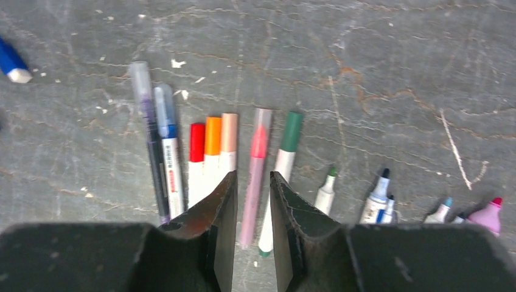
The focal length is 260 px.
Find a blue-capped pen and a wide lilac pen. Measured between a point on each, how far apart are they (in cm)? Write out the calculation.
Blue-capped pen: at (13, 67), depth ≈ 21.1 cm
Wide lilac pen: at (262, 114), depth ≈ 20.3 cm
Difference in the image plane ≈ 20.5 cm
Depth difference = 21.1 - 20.3 = 0.8 cm
Distance = √(difference in the image plane² + depth difference²) = √(20.5² + 0.8²) = 20.5 cm
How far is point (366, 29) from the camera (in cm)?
19.6
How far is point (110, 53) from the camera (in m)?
0.214
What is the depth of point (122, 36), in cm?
21.1
